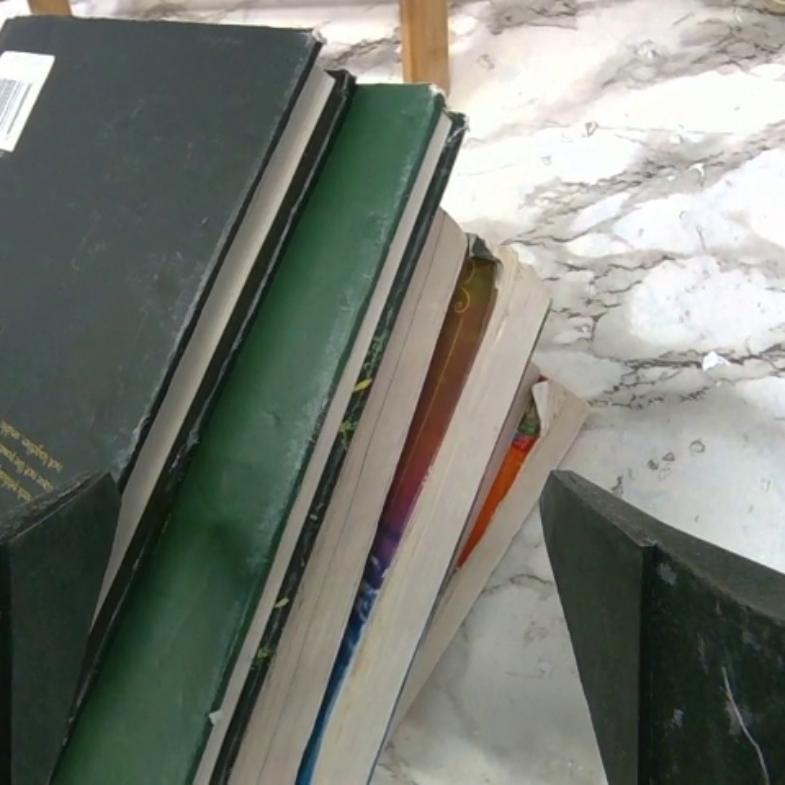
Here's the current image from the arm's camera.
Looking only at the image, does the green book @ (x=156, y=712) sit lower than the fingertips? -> Yes.
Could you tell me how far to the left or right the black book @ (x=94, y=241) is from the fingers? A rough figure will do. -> Left by 6 cm.
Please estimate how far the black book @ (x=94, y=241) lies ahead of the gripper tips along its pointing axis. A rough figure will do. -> 6 cm.
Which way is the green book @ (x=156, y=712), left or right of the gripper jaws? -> Left.
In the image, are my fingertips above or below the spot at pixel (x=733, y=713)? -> Above.
